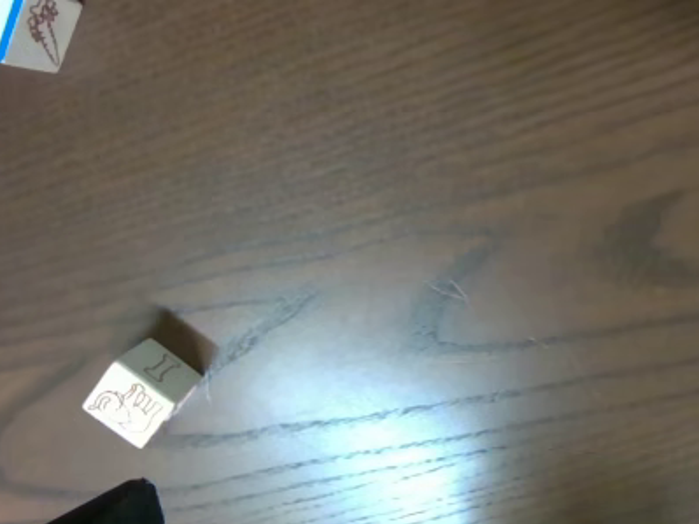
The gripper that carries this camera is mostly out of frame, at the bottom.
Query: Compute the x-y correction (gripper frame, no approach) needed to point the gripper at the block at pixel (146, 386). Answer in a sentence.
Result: Aligning the claw with the block at pixel (146, 386) in the gripper frame takes 11.9 centimeters to the left and 5.4 centimeters down.
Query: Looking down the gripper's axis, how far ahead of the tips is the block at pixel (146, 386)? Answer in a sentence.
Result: The block at pixel (146, 386) lies ahead of the gripper tips, along the gripper axis, by 12.8 centimeters.
